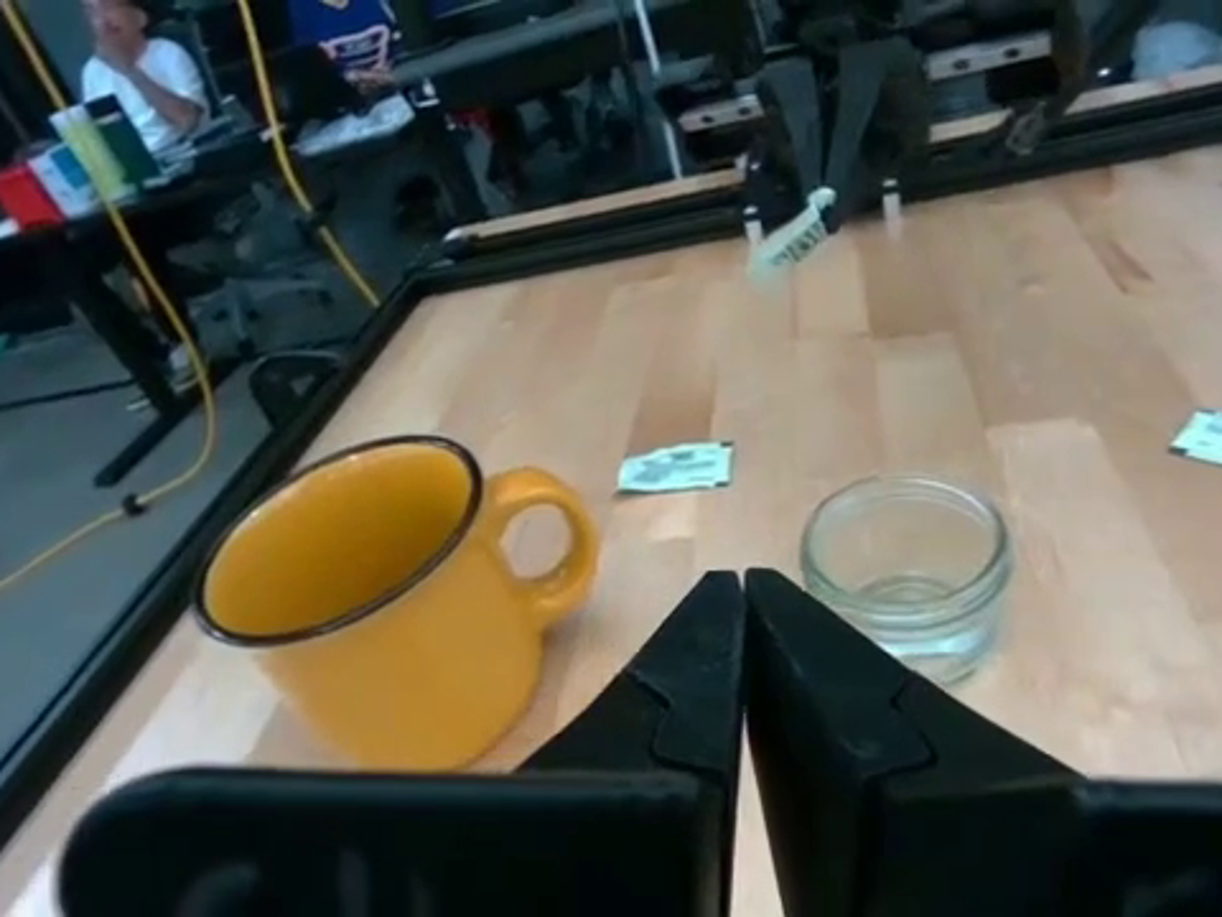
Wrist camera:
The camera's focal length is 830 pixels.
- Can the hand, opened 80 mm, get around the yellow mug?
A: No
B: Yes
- A
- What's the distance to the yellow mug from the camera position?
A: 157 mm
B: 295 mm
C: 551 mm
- B
